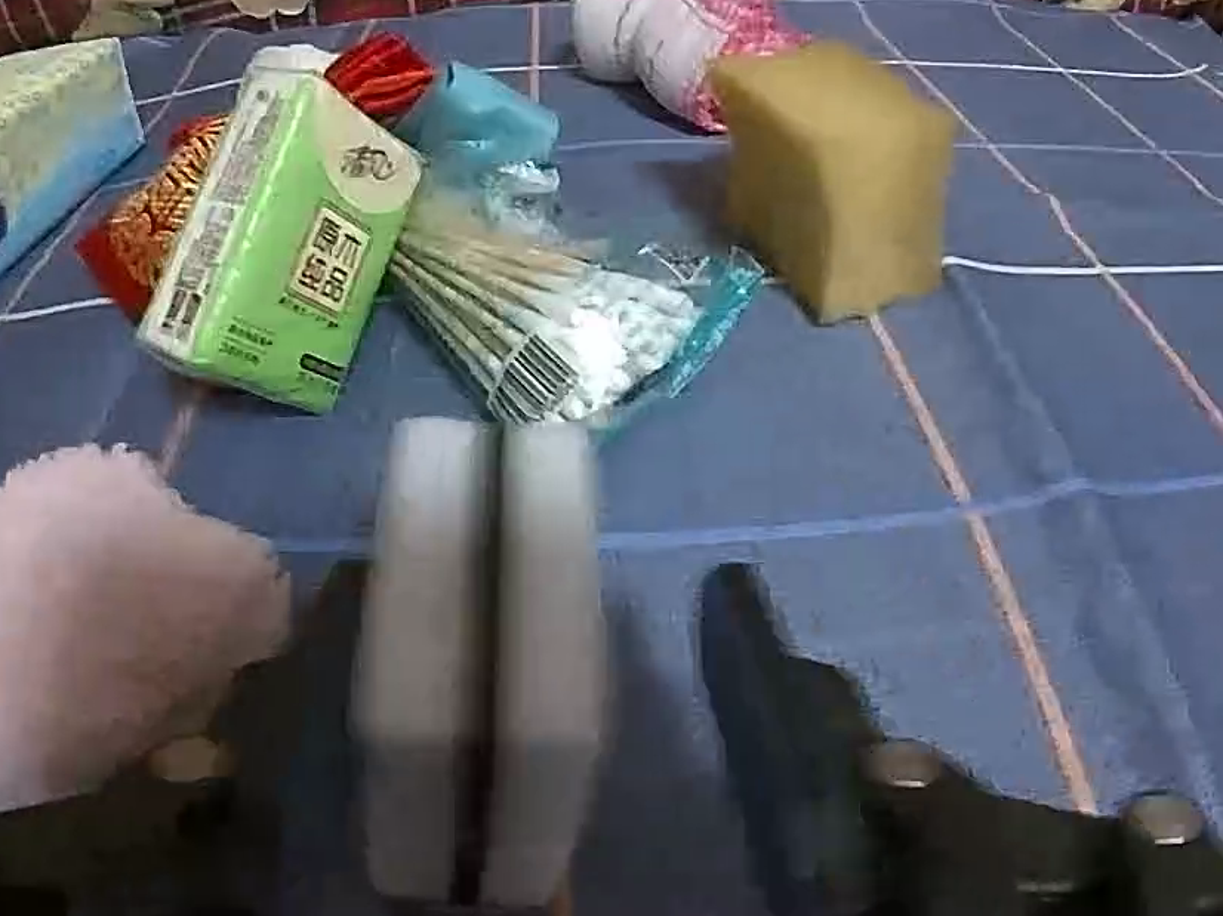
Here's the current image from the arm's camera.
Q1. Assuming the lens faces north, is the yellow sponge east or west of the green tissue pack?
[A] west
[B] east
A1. B

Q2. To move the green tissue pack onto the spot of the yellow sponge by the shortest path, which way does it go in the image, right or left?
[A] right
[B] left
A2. A

